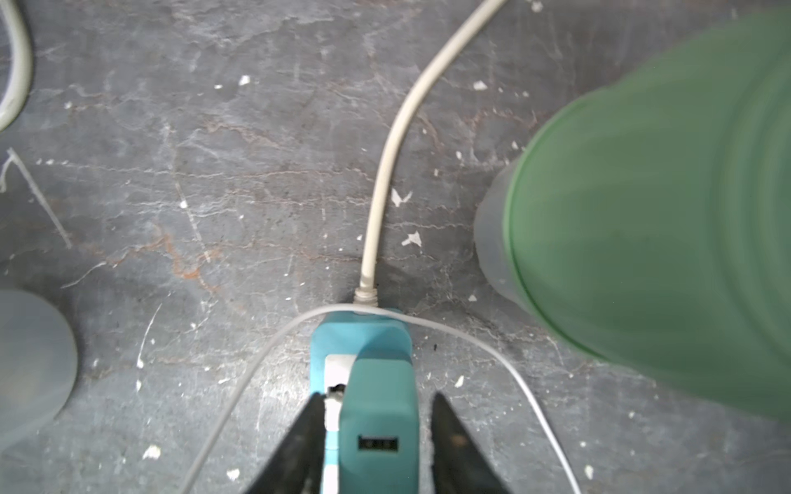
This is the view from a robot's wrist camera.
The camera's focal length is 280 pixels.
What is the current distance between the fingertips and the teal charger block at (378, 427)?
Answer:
0.016 m
